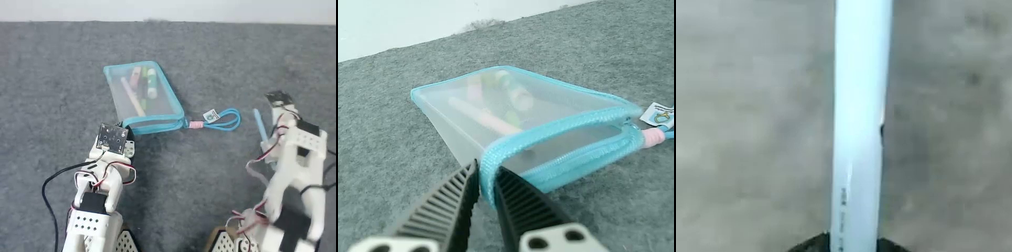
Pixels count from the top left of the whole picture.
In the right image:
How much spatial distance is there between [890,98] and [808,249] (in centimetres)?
4.7

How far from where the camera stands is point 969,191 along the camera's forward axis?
0.145m

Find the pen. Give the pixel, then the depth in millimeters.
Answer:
[860,76], 113 millimeters

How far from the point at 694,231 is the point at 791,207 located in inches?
1.18

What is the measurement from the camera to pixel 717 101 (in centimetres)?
14.1

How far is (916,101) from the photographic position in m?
0.139

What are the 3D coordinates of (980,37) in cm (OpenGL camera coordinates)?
(3.7, 2.4, -13.3)

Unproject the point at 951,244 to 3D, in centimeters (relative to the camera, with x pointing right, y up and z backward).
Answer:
(3.3, -3.7, -15.0)

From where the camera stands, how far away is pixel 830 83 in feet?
0.453

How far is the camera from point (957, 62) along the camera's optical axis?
0.135 metres

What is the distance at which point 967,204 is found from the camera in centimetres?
14.6

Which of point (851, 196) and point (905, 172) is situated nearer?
point (851, 196)

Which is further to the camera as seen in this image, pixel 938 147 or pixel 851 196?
pixel 938 147

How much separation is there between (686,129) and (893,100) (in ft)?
0.190

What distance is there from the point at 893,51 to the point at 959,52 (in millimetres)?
18

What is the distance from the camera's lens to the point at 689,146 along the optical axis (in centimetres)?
14.4

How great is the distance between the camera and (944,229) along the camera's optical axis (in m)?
0.148

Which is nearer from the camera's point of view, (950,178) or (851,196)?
(851,196)
